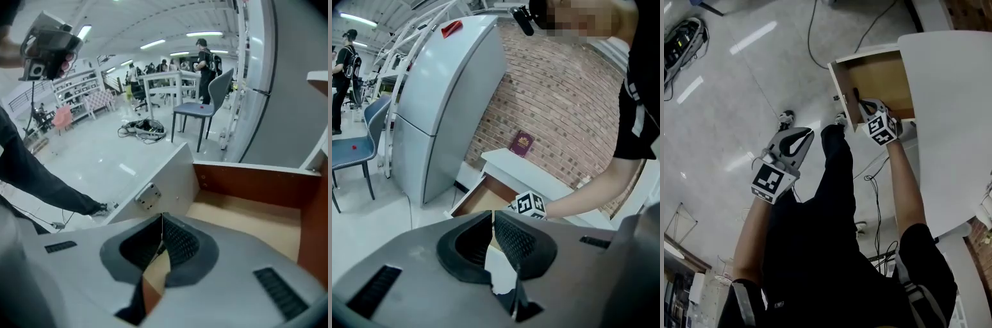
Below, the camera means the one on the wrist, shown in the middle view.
Relative to the camera, the drawer near column 477, row 199 sits at a depth of 50.9 centimeters.
The camera is separated from the maroon booklet near column 521, row 144 by 87.3 centimeters.
The distance from the camera to the surface at column 500, row 152 comes out to 64.6 centimeters.
